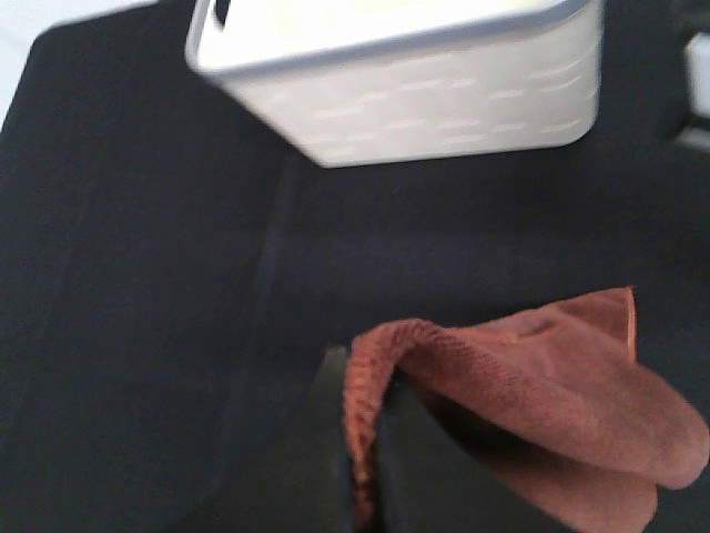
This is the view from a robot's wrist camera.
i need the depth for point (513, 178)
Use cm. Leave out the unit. 55
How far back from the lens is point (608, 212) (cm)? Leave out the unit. 50
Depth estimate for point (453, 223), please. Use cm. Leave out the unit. 56
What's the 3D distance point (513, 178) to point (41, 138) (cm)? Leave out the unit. 79
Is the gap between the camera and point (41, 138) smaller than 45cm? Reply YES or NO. NO
